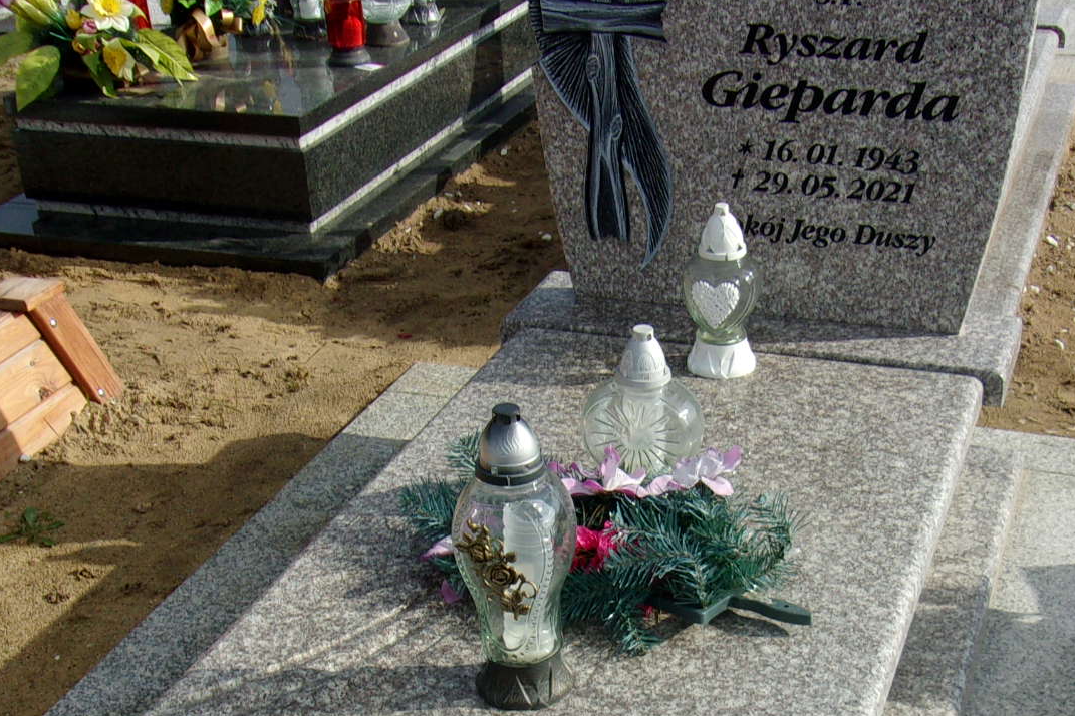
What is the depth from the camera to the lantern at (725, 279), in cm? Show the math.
Edge pixels: (720, 201), (720, 379)
True span across the view ≈ 28.6 cm
Span in the image = 379 − 201 = 178 px
Focal length ≈ 1600 px
Distance from the camera = focal length × true span ÷ span in the image = 1600 × 28.6 ÷ 178 = 257.1 cm
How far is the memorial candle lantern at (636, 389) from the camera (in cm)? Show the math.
Edge pixels: (638, 323), (637, 471)
True span across the view ≈ 20.7 cm
Span in the image = √((638 − 637)² + (471 − 323)²) = 148 px
Distance from the camera = focal length × true span ÷ span in the image = 1600 × 20.7 ÷ 148 = 223.8 cm
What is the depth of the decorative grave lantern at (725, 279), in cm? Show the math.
Edge pixels: (720, 201), (720, 378)
True span across the view ≈ 28.6 cm
Span in the image = 378 − 201 = 177 px
Distance from the camera = focal length × true span ÷ span in the image = 1600 × 28.6 ÷ 177 = 258.5 cm
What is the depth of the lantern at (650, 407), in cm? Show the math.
Edge pixels: (637, 324), (637, 472)
True span across the view ≈ 20.7 cm
Span in the image = 472 − 324 = 148 px
Distance from the camera = focal length × true span ÷ span in the image = 1600 × 20.7 ÷ 148 = 223.8 cm
